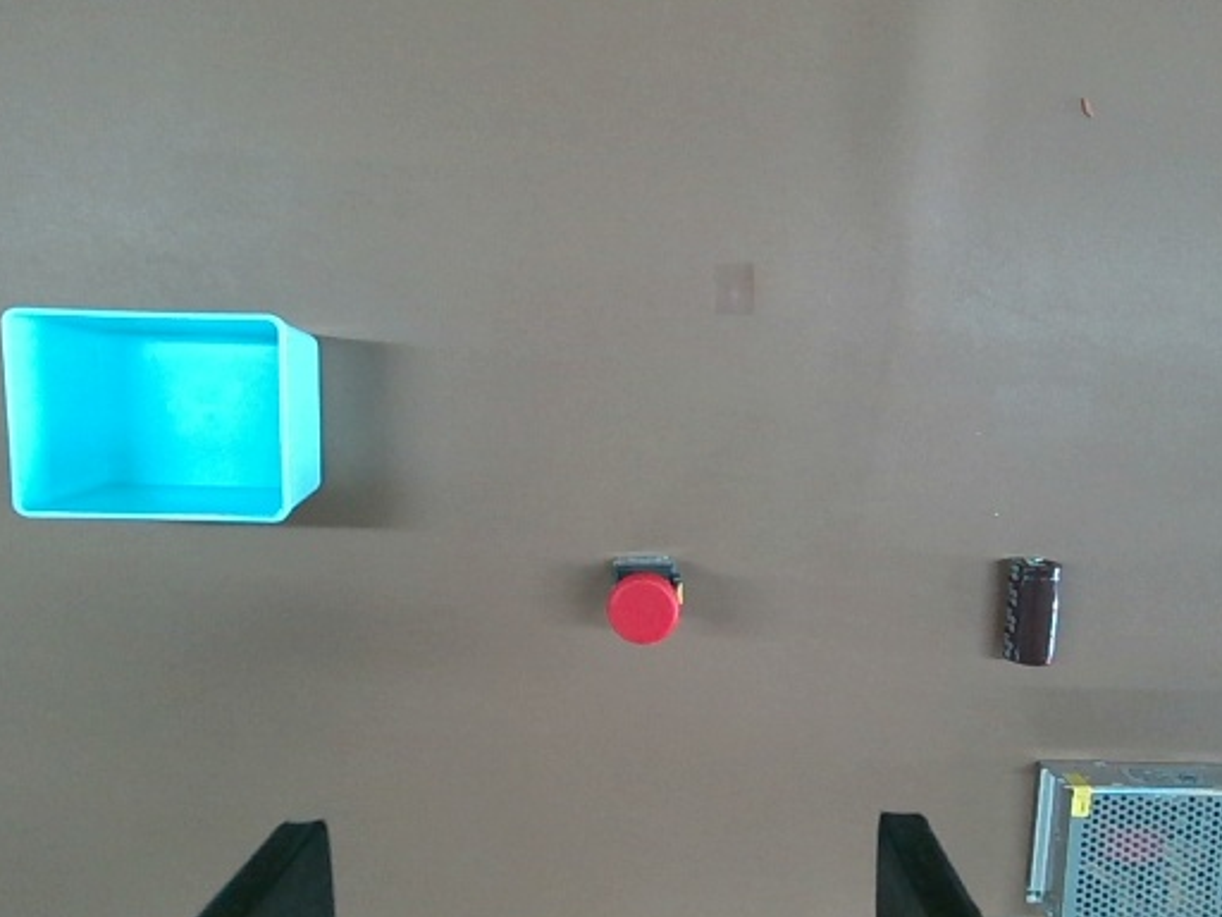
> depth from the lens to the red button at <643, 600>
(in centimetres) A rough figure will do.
49 centimetres
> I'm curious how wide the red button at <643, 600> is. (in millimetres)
37 millimetres
